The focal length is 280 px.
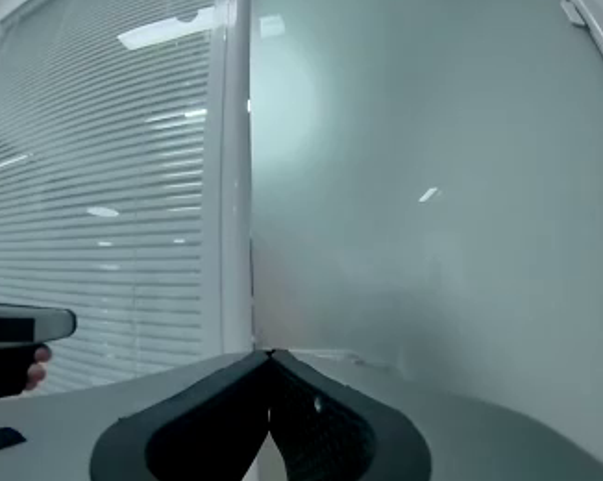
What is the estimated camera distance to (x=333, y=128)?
0.476 m

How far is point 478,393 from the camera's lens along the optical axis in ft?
1.316

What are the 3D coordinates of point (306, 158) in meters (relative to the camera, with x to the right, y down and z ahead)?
(0.010, -0.142, 0.473)

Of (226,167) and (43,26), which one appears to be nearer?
(226,167)

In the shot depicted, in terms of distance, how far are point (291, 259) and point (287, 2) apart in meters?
0.588

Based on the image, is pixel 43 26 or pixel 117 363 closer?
pixel 117 363

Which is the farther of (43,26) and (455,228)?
(43,26)

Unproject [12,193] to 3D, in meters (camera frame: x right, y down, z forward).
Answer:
(-0.716, -0.104, 0.472)

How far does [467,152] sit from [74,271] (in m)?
0.753

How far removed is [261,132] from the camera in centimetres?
48.2

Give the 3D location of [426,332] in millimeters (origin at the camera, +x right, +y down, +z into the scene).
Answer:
(196, 144, 423)

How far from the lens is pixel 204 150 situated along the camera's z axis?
0.432 m

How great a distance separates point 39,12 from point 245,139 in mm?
1133

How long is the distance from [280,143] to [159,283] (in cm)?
31.9

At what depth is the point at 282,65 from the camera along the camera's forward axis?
0.500 m

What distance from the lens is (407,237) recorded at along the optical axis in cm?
44.4

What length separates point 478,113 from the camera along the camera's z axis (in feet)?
1.492

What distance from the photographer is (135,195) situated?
0.438 meters

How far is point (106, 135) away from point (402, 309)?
640mm

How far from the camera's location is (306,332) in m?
0.439

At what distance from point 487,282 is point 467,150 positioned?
223 millimetres
